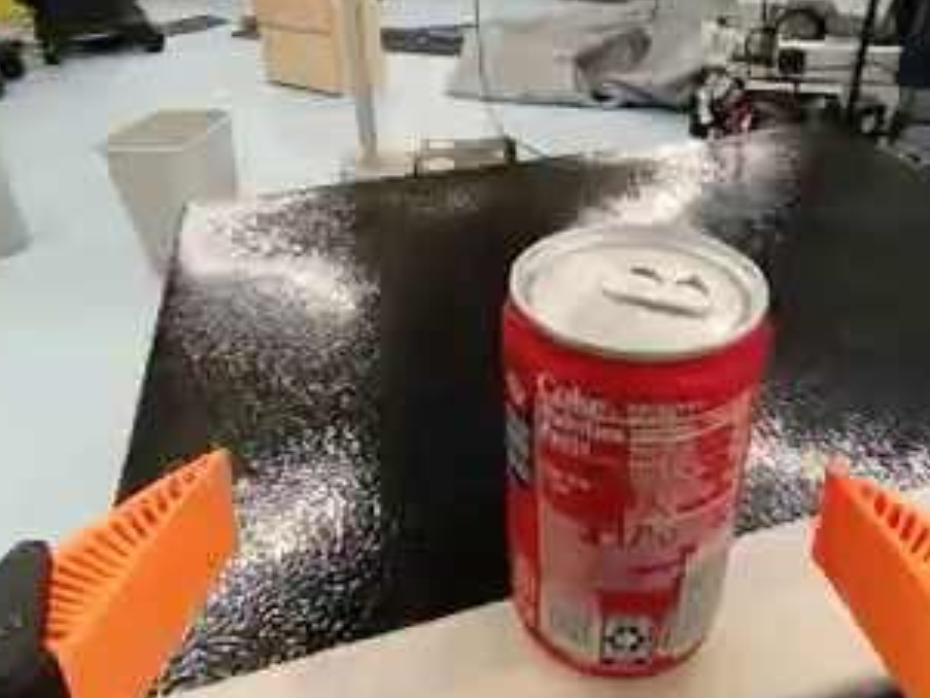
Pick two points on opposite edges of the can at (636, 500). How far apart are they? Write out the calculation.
Real size: about 11.3 cm
Opposite edges: (636, 227), (636, 674)
Apparent size = 674 - 227 = 447 px
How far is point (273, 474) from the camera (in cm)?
27.9
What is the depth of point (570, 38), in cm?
387.6
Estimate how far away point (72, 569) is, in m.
0.14
